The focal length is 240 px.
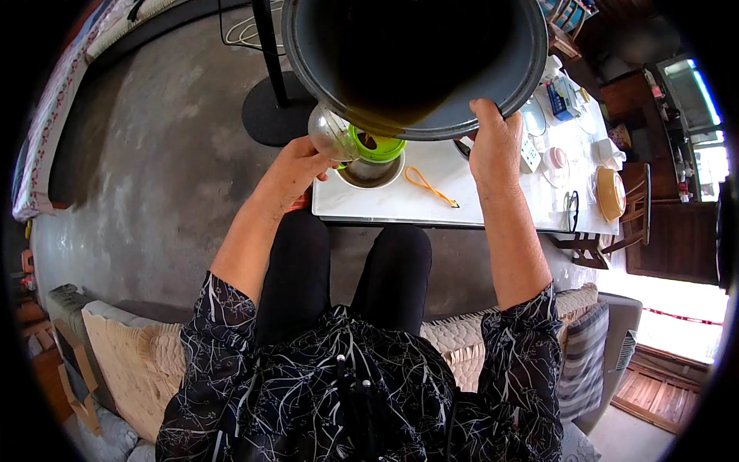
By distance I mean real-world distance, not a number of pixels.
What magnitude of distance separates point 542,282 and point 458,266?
2.554ft

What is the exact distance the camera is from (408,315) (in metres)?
0.469

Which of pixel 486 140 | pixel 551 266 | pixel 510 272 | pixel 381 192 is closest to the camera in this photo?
pixel 486 140

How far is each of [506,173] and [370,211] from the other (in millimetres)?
286

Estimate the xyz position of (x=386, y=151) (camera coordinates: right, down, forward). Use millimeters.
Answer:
(19, -107, 290)

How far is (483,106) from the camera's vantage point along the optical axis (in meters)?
0.188

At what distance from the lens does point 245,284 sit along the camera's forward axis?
0.847 ft

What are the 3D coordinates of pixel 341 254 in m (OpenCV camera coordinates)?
(-0.120, 0.072, 0.910)

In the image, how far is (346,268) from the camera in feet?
3.013

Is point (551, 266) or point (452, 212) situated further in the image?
point (551, 266)

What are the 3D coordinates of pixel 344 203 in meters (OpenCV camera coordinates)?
(-0.052, -0.060, 0.442)

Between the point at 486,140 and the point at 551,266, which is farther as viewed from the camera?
the point at 551,266

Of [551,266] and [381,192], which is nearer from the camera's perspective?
[381,192]

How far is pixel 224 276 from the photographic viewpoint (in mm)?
239

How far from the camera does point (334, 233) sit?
887 millimetres

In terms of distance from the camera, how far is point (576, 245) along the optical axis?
1071 millimetres

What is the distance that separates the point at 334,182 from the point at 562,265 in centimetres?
150.5

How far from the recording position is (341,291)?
3.031 feet

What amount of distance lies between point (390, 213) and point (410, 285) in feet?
0.479

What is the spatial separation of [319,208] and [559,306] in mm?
1016

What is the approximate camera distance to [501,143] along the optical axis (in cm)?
18.6

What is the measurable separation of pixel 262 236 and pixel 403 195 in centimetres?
28.9

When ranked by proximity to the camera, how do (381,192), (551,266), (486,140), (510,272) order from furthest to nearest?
(551,266) > (381,192) > (510,272) > (486,140)
